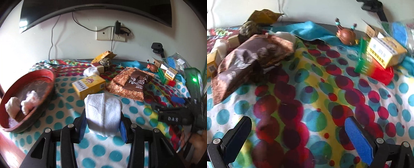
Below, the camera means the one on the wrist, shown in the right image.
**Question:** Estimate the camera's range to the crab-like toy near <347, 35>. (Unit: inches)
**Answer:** 9.0

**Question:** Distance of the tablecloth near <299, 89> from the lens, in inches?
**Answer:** 5.7

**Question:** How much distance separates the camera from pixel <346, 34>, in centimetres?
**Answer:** 23.1

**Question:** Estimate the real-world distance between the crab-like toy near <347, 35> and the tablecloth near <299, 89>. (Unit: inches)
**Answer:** 7.0

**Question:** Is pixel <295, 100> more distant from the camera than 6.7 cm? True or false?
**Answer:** True

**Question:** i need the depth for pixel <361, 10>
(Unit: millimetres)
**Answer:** 307

